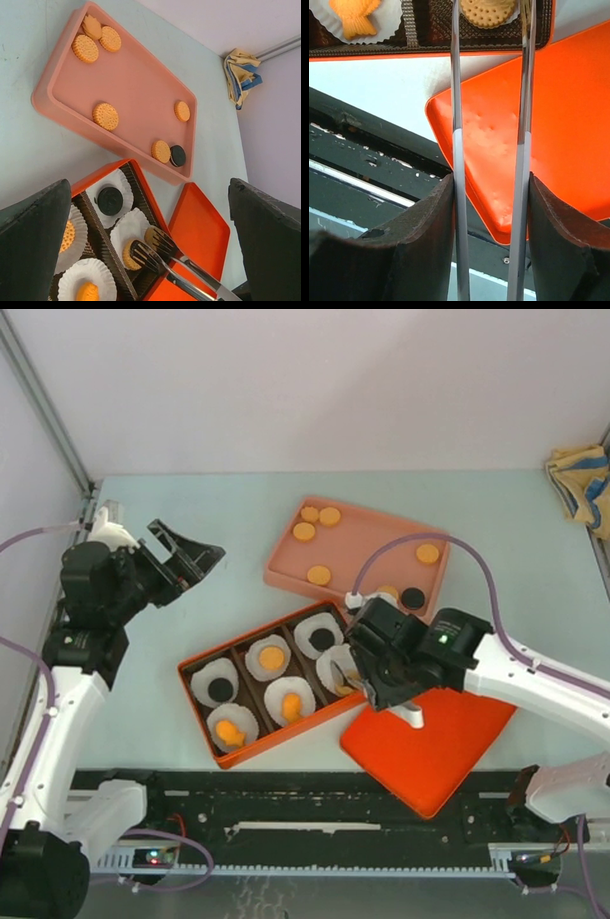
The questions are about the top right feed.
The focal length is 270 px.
1. How far ahead, along the approach direction, is the orange divided box located at (352, 47) from the gripper fingers?
Options: 0.13m | 0.03m | 0.07m | 0.04m
0.13m
2. Does reaching the orange divided box located at (352, 47) mean moving the hand left or right?
Options: left | right
left
